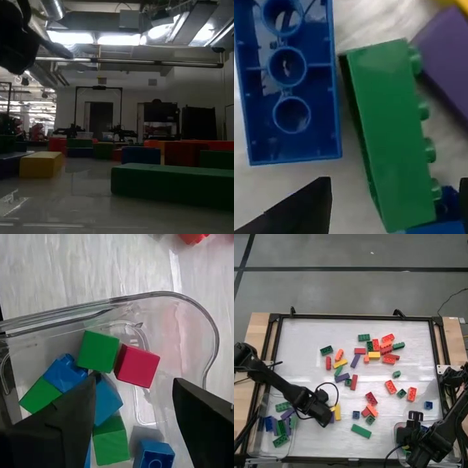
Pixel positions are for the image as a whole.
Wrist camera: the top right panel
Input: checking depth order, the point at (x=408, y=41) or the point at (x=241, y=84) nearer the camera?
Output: point at (x=241, y=84)
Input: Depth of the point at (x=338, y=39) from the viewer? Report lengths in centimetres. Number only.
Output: 12.0
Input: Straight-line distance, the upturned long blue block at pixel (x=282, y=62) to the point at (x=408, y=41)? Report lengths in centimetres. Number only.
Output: 5.2
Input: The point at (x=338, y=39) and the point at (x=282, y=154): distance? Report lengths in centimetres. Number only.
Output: 5.0
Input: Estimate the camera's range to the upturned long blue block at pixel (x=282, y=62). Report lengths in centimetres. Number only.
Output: 10.3
